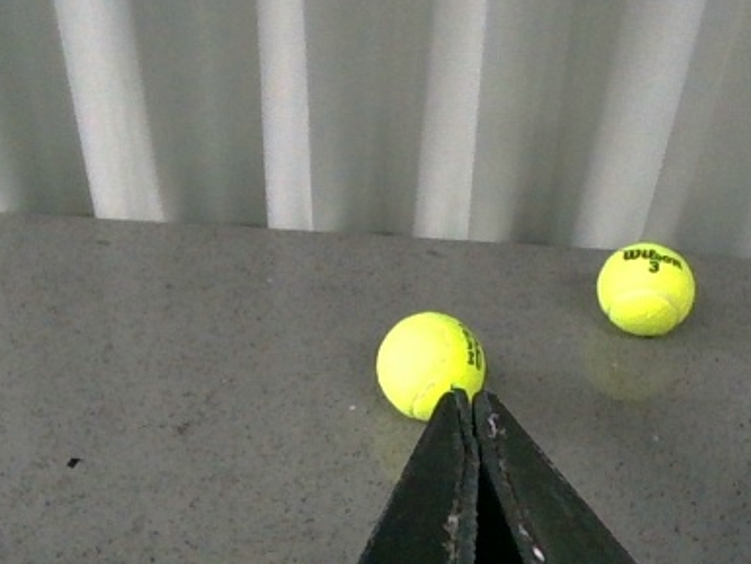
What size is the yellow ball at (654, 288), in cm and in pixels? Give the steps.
Actual size ≈ 6.8 cm
Edges: (597, 288), (695, 288)
Size in the image = 695 - 597 = 98 px
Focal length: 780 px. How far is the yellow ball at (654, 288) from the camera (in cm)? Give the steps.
Distance = focal length · actual size / size in the image = 780 · 6.8 / 98 = 54.1 cm
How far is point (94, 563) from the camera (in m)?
0.390
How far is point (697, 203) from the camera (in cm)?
68.3
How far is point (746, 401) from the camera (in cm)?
52.9
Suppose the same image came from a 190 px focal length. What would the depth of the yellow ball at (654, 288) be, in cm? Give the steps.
Distance = focal length · actual size / size in the image = 190 · 6.8 / 98 = 13.2 cm
